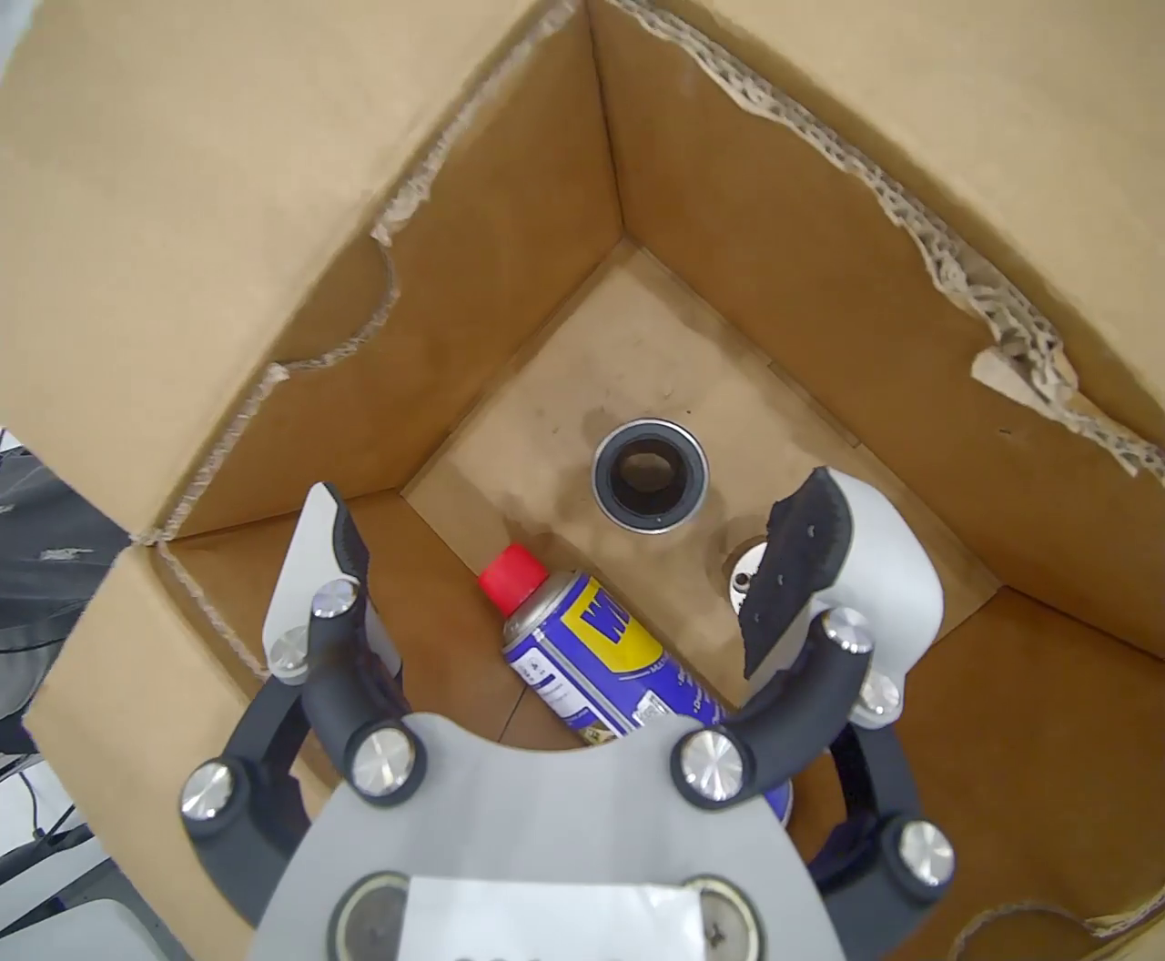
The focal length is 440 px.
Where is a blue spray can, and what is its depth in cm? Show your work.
Pixel: (582, 648)
Endpoints: (545, 702), (631, 616)
Size in the image = sqrt((631 - 545)^2 + (702 - 616)^2) = 122 px
Actual size: about 6.1 cm
Depth = focal length * actual size / size in the image = 440 * 6.1 / 122 = 22.0 cm
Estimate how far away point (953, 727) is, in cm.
18.9
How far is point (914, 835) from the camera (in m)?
0.058
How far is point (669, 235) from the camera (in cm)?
20.2
